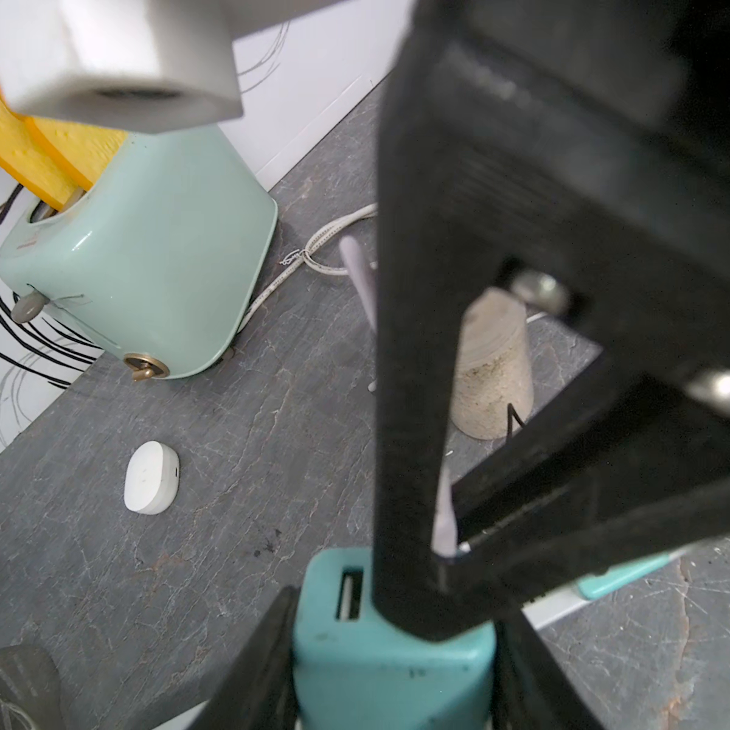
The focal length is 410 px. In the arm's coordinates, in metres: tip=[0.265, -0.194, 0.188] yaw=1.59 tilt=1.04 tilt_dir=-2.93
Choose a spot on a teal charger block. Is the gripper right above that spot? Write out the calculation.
Teal charger block: at (381, 682)
Spot straight below the gripper: (393, 599)
Error right in the image ≈ 0.005 m (measured parallel to the ground, though from here the point appears left of the landing spot)
Error up in the image ≈ -0.013 m
Image right, in the arm's axes = (cos(yaw), sin(yaw)) = (cos(1.59), sin(1.59)) = (-0.019, 1.000)
Image up, in the arm's axes = (-sin(yaw), cos(yaw)) = (-1.000, -0.019)
Move = error right · image right + error up · image up = 0.005 · (-0.019, 1.000) + (-0.013) · (-1.000, -0.019) = (0.013, 0.005) m
New position = tip + move = (0.265, -0.194) + (0.013, 0.005) = (0.278, -0.189) m
Distance to move = √(0.013² + 0.005²) = 0.014 m
Lined up (within 0.02 m)? 0.014 < 0.02, so yes
